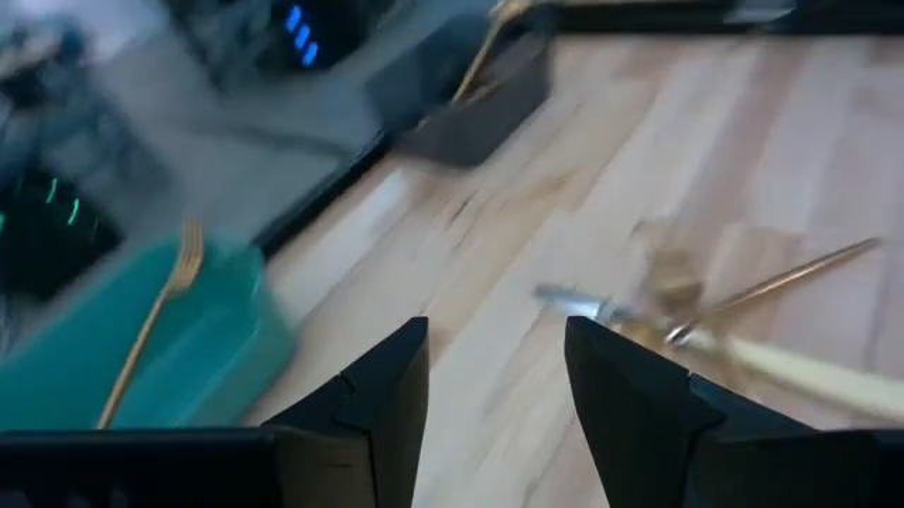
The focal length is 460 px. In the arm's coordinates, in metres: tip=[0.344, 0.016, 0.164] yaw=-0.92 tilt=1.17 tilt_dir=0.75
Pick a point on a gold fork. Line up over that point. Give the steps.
Gold fork: pixel (189, 260)
Spot straight below the gripper: below the picture
Gap right in the picture ≈ -0.251 m
Gap up in the picture ≈ 0.191 m
Picture right, in the arm's axes = (cos(yaw), sin(yaw)) = (cos(-0.92), sin(-0.92)) = (0.606, -0.796)
Picture up, in the arm's axes = (-sin(yaw), cos(yaw)) = (0.796, 0.606)
Move = gap right × picture right + gap up × picture up = -0.251 × (0.606, -0.796) + 0.191 × (0.796, 0.606) = (0.000, 0.316) m
Target = tip + move = (0.344, 0.016) + (0.000, 0.316) = (0.344, 0.332) m
Distance to move = √(0.000² + 0.316²) = 0.316 m
Lined up before the move (within 0.02 m)? 0.316 ≥ 0.02, so no
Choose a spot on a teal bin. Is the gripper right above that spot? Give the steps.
Teal bin: pixel (221, 343)
Spot straight below the gripper: below the picture
Gap right in the picture ≈ -0.255 m
Gap up in the picture ≈ 0.160 m
Picture right, in the arm's axes = (cos(yaw), sin(yaw)) = (cos(-0.92), sin(-0.92)) = (0.606, -0.796)
Picture up, in the arm's axes = (-sin(yaw), cos(yaw)) = (0.796, 0.606)
Move = gap right × picture right + gap up × picture up = -0.255 × (0.606, -0.796) + 0.160 × (0.796, 0.606) = (-0.027, 0.300) m
Target = tip + move = (0.344, 0.016) + (-0.027, 0.300) = (0.317, 0.316) m
Distance to move = √((-0.027)² + 0.300²) = 0.301 m
Lined up (within 0.02 m)? 0.301 ≥ 0.02, so no
